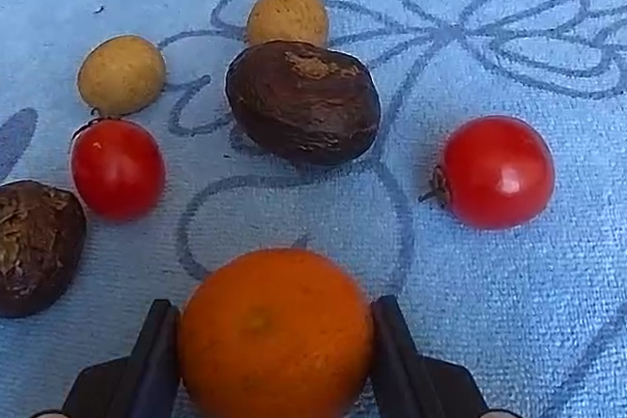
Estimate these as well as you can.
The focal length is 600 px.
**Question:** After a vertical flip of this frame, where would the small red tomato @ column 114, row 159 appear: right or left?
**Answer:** Left

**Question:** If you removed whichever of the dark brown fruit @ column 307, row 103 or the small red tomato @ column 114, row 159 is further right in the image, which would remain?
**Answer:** The small red tomato

